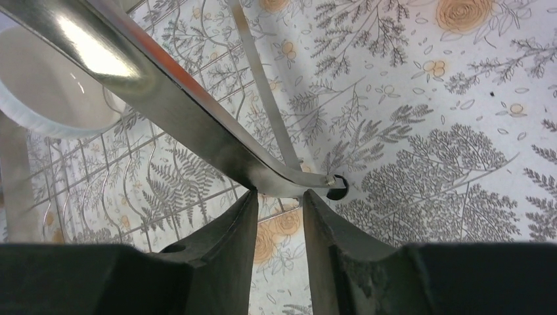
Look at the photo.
Input: Along the viewing direction, how far away is the spot at pixel (68, 135)?
1: 57.9 centimetres 2: 28.9 centimetres
Output: 2: 28.9 centimetres
Input: Ranking the spot at pixel (126, 98) and the spot at pixel (373, 218) by distance from the camera, which comes out farther?
1: the spot at pixel (126, 98) 2: the spot at pixel (373, 218)
Output: 2: the spot at pixel (373, 218)
Input: What is the distance between the spot at pixel (512, 239) and the spot at pixel (68, 19), measured point to point?
1: 114.8 centimetres 2: 13.8 centimetres 3: 56.6 centimetres 4: 27.9 centimetres
Output: 4: 27.9 centimetres
Input: Depth check: which is nearer the camera, the spot at pixel (512, 239) or the spot at pixel (68, 19)?
1: the spot at pixel (68, 19) 2: the spot at pixel (512, 239)
Output: 1: the spot at pixel (68, 19)
Input: In this image, is the spot at pixel (391, 209) over 40 centimetres away from the camera?
1: No 2: Yes
Output: 1: No
